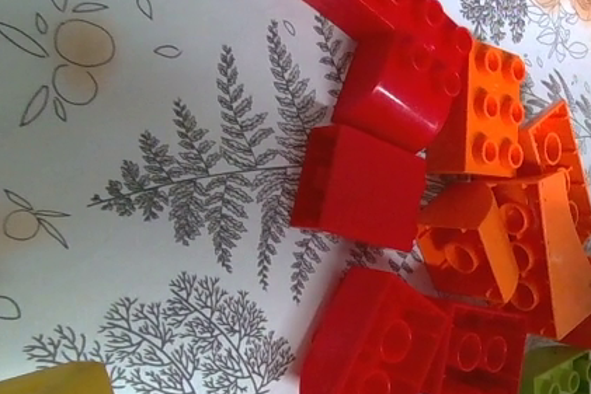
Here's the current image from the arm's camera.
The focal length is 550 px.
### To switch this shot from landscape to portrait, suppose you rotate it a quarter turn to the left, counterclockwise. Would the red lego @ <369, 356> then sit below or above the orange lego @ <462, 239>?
below

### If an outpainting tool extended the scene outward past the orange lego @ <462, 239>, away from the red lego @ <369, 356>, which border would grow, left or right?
right

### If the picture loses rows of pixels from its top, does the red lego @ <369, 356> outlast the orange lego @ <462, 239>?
yes

